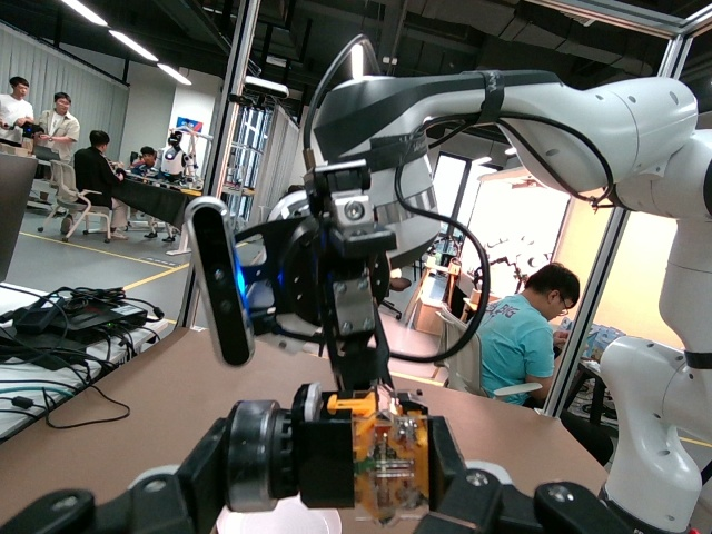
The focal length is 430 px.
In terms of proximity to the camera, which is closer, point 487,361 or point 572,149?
point 572,149

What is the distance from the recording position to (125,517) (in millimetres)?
104

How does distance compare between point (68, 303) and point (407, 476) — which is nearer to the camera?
point (407, 476)

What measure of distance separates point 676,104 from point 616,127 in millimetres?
81

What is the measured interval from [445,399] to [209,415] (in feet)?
2.277

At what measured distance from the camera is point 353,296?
0.236m

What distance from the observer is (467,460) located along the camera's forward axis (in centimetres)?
97.1

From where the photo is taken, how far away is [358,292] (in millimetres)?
237

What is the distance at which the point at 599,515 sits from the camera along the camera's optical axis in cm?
9.5

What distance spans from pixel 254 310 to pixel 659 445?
26.17 inches

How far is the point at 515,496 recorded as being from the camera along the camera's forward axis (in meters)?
0.113

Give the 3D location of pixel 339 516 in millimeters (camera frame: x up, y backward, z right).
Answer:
(-385, -674, -31)

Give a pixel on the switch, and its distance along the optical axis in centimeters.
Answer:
[378,454], 13.6 centimeters

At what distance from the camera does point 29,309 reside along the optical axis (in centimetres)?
103.4

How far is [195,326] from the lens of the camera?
134.2cm

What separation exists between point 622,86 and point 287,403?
89.1cm

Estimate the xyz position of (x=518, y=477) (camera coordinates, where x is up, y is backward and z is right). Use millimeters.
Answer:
(-457, -950, 354)

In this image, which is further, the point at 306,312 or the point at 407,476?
the point at 306,312
